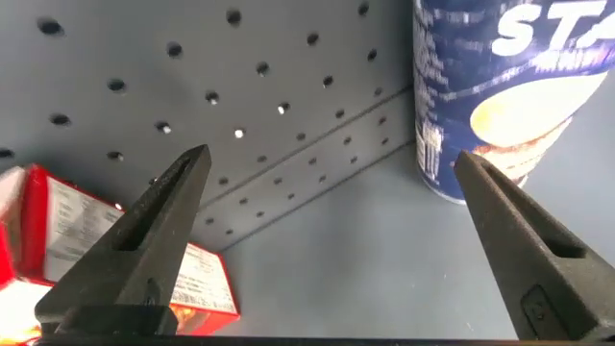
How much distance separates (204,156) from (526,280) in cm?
10.8

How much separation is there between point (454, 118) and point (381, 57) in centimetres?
4.6

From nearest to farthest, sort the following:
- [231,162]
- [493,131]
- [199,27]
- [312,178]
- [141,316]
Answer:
[141,316], [199,27], [493,131], [231,162], [312,178]

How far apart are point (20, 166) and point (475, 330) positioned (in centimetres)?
22.6

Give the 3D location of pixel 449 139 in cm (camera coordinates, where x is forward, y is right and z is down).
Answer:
(15.6, 7.1, -1.8)

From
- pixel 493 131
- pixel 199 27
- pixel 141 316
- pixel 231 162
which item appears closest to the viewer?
pixel 141 316

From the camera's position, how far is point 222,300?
0.636 ft

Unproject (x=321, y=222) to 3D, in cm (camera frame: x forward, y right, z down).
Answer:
(22.0, 1.1, 3.2)

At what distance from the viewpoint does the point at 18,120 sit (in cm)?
11.4

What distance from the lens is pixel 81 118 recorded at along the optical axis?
122 millimetres

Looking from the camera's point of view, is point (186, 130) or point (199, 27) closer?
point (199, 27)

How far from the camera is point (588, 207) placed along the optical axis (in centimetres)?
17.8

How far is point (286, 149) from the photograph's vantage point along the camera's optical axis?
0.18 metres

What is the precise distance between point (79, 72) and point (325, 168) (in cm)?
13.7

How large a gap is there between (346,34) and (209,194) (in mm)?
112

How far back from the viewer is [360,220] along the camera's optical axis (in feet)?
0.70

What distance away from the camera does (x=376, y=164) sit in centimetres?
22.7

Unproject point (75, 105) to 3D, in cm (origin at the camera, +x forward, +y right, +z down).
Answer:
(11.7, -8.6, -2.6)

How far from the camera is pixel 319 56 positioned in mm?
143

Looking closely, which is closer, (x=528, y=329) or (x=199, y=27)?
(x=528, y=329)

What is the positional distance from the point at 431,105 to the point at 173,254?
125mm

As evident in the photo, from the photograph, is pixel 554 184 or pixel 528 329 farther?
pixel 554 184

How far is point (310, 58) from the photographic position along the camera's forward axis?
142 millimetres
